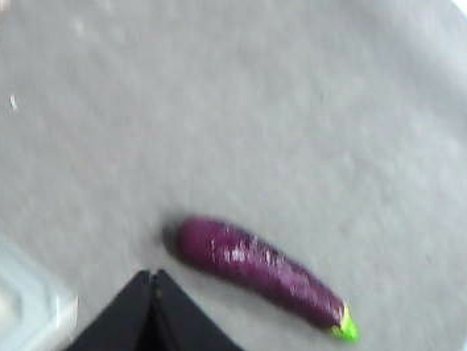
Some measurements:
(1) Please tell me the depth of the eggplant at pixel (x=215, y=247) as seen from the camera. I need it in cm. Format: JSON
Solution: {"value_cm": 43.2}
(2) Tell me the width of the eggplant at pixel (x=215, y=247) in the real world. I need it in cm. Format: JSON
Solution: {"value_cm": 3.3}
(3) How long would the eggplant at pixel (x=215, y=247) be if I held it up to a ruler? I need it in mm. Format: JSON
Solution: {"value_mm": 151}
